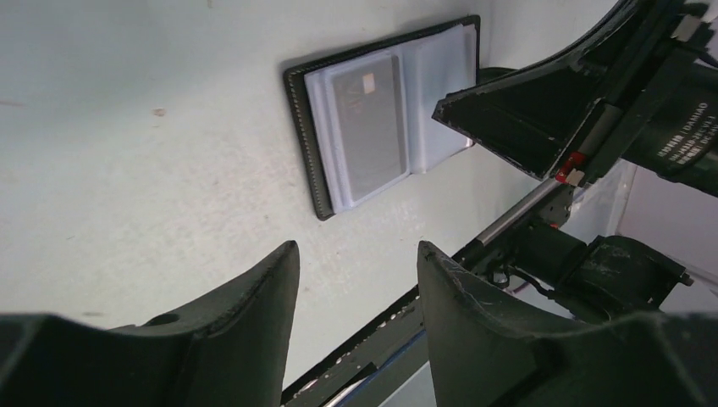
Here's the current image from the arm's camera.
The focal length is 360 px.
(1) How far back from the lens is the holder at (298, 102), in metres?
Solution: Depth: 0.206 metres.
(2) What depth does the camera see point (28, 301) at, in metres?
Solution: Point (28, 301) sits about 0.175 metres away.
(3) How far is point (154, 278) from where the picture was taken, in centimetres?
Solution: Depth: 20.7 centimetres.
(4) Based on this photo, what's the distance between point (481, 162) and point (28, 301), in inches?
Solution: approx 13.2 inches
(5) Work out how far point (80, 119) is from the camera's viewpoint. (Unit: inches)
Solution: Point (80, 119) sits about 6.2 inches away.
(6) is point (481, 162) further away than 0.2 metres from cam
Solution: yes
